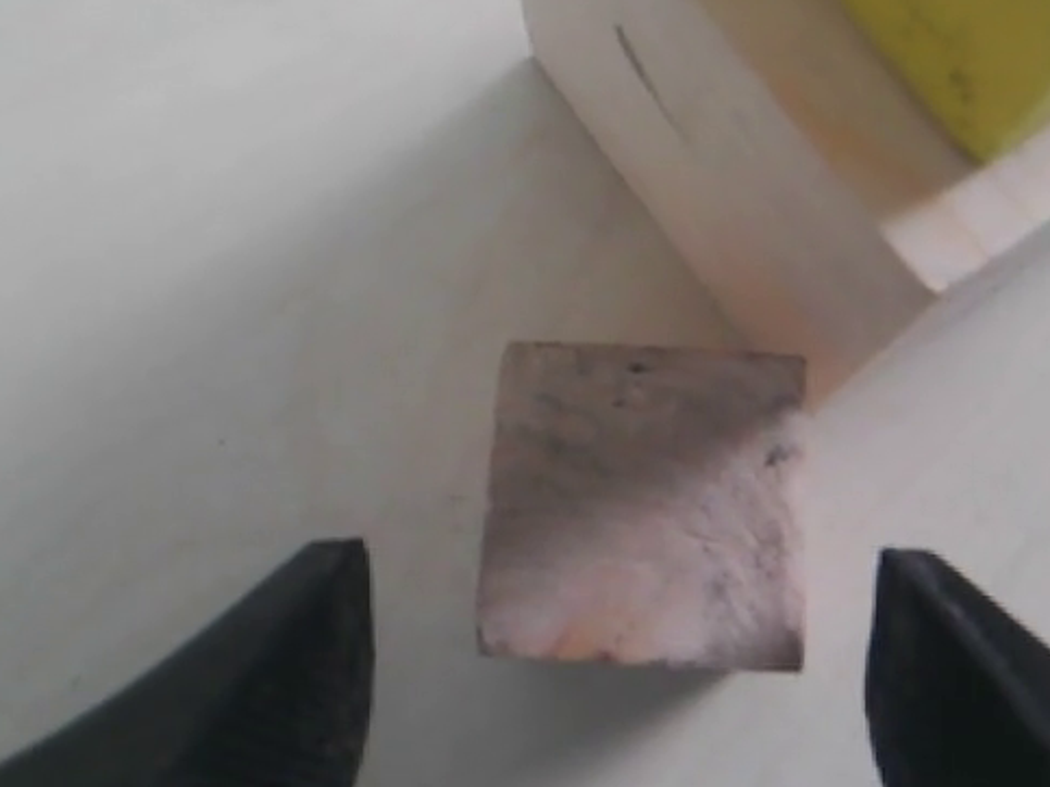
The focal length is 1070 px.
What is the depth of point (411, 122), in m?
0.185
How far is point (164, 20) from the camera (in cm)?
19.0
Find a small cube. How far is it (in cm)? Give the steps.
Pixel: (640, 529)
Endpoints: (638, 665), (654, 348)
Span in pixels = √((654 - 638)² + (665 - 348)²) = 317 px
True span ≈ 3.8 cm
Depth = focal length × true span / span in pixels = 1070 × 3.8 / 317 = 12.8 cm
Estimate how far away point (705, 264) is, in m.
0.167
